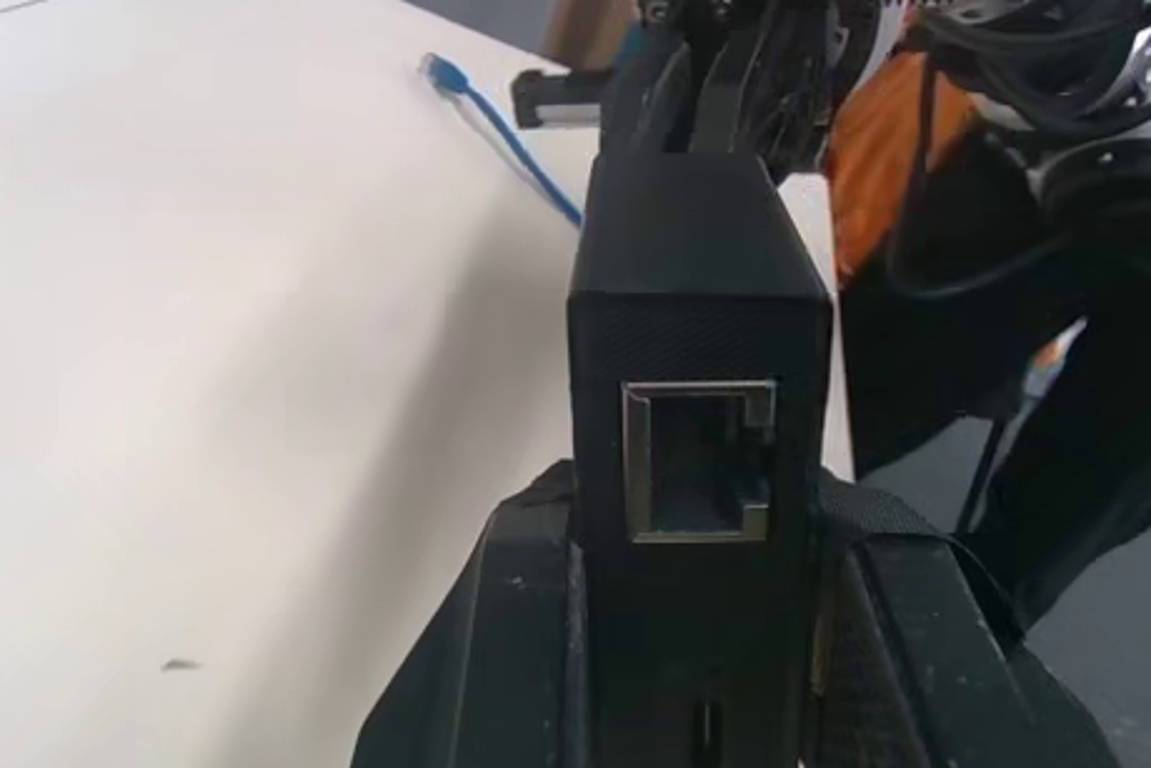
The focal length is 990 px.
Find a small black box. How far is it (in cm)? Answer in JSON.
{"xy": [699, 539], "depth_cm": 7.9}
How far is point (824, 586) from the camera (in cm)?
8.0
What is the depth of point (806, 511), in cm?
7.8
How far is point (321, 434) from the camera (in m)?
0.297
